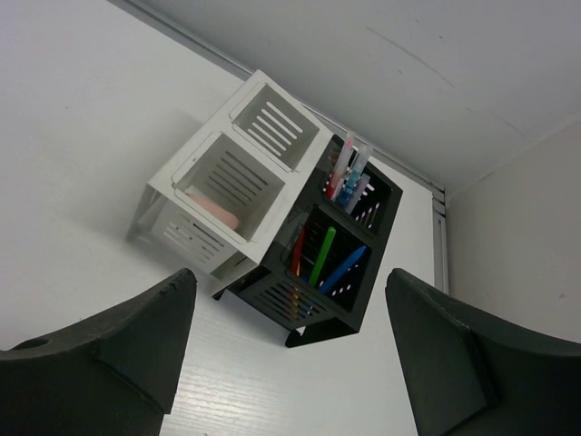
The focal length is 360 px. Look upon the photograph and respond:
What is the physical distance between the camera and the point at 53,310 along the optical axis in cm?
31.1

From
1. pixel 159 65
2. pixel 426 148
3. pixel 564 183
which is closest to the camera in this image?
pixel 159 65

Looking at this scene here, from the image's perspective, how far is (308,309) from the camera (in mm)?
341

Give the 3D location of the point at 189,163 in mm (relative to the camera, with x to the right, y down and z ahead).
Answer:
(-85, -46, 288)

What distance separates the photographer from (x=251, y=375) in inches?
14.79

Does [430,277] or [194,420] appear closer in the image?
[194,420]

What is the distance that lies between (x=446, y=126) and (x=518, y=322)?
347mm

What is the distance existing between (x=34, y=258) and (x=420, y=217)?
22.00 inches

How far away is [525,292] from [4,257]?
2.194ft

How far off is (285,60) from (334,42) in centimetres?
8.5

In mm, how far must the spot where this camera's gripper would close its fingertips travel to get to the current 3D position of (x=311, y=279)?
234

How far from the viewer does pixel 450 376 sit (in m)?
0.088

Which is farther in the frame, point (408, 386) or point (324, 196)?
point (324, 196)

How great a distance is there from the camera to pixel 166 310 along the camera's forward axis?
112mm

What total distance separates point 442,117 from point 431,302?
1.968 feet

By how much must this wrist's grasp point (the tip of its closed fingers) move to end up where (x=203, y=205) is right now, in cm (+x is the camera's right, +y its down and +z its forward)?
(-8.9, -3.8, 20.7)

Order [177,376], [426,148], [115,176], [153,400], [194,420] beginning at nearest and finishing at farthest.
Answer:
[153,400], [177,376], [194,420], [115,176], [426,148]

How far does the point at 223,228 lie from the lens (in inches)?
11.20

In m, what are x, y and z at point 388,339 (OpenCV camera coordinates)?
(0.129, 0.163, 0.489)

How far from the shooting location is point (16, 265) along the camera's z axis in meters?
0.310

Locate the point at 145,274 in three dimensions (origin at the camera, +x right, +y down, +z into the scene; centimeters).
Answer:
(-15.2, 5.5, 36.1)

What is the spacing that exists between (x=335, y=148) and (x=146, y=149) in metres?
0.219

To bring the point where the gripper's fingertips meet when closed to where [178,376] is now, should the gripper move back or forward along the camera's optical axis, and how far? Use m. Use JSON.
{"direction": "back", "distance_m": 0.024}

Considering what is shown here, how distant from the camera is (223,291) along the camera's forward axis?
1.300 ft

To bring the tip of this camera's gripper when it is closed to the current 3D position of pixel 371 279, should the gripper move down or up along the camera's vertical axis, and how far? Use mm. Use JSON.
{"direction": "down", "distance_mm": 35}

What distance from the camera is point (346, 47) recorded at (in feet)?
1.800
